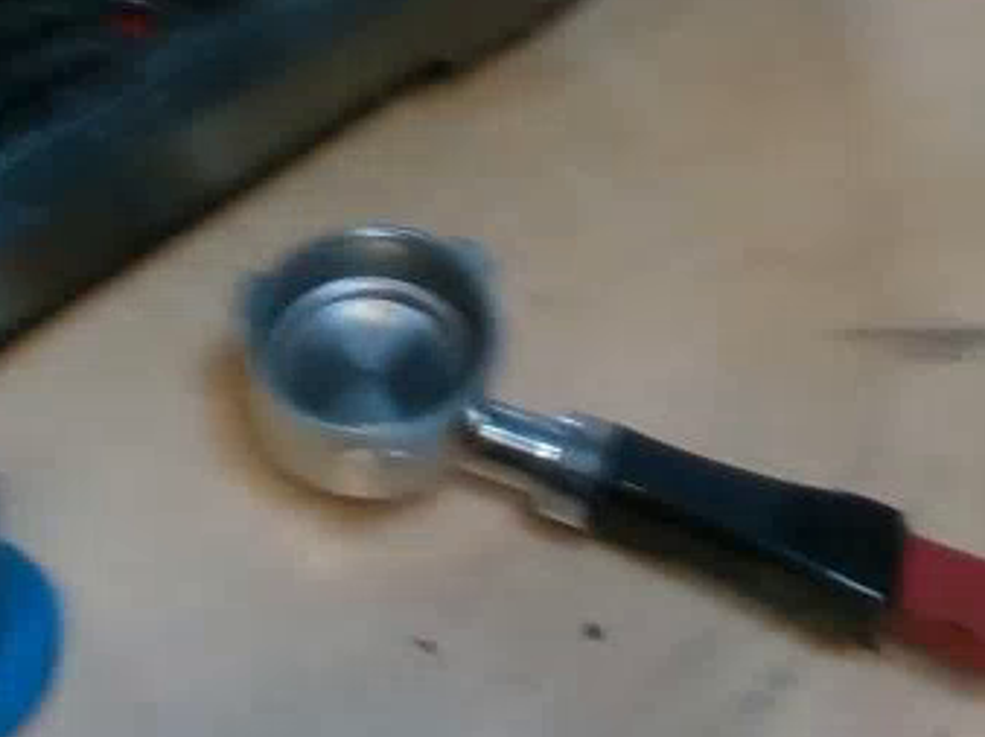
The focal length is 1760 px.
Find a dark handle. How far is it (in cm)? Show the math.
Pixel: (814, 549)
Edges: (597, 480), (895, 580)
Size in pixels = √((895 − 597)² + (580 − 480)²) = 314 px
Actual size ≈ 6.9 cm
Distance = focal length × actual size ÷ size in pixels = 1760 × 6.9 ÷ 314 = 38.7 cm
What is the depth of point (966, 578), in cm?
40.3
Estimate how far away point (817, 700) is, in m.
0.41
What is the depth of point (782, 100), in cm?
53.1
